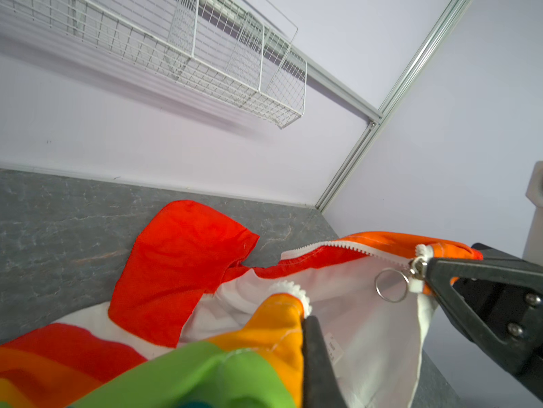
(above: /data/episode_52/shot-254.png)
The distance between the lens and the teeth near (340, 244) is 17.5 cm.
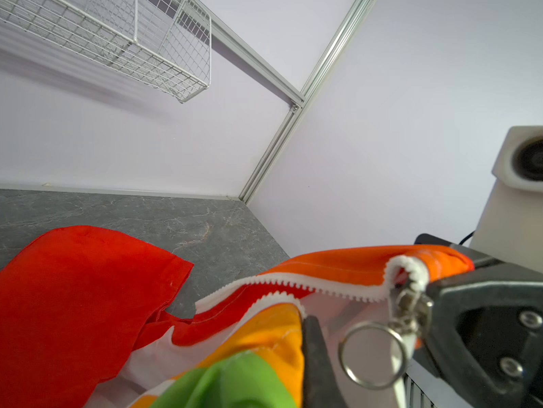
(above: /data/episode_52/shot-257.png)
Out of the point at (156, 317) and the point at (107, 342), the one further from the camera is the point at (156, 317).
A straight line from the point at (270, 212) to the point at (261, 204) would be 5.0 cm long.
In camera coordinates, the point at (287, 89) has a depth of 68.0 cm.
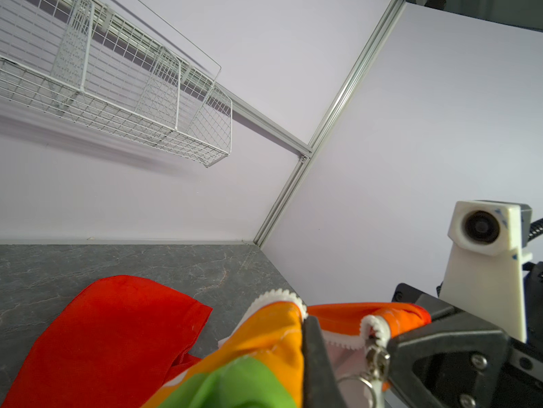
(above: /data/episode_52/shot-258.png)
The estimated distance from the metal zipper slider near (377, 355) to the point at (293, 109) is 69.8 cm.
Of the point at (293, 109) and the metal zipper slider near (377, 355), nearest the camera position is the metal zipper slider near (377, 355).
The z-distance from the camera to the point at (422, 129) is 64.5 cm.
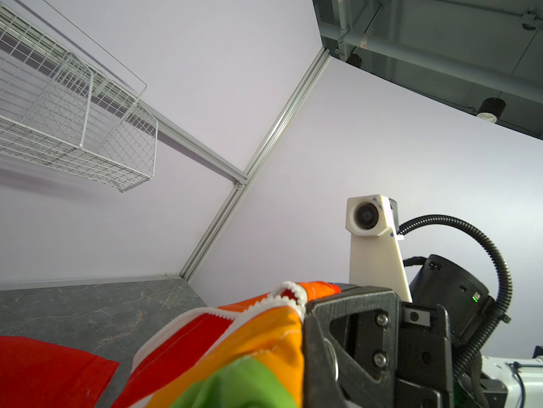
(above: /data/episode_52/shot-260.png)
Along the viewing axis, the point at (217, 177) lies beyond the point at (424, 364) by 65.9 cm.
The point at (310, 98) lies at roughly 87.2 cm from the camera.
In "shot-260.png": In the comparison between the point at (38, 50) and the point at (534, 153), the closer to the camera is the point at (38, 50).
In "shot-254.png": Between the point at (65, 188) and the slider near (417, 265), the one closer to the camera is the slider near (417, 265).
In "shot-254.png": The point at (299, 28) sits 50.5 cm from the camera.
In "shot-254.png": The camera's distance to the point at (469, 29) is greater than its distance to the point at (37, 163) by 12.9 cm.
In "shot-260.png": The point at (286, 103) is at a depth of 86.7 cm.
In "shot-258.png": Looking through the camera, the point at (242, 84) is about 56.6 cm away.
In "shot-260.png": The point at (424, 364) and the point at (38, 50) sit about 55.3 cm from each other.
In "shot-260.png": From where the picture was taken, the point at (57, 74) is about 38.0 cm away.
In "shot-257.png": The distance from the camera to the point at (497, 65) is 49.6 cm.
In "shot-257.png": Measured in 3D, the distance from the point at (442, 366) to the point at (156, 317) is 37.5 cm.
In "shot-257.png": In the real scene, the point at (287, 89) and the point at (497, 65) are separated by 53.1 cm, point to point.
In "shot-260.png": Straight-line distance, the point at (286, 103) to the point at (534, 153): 76.9 cm.
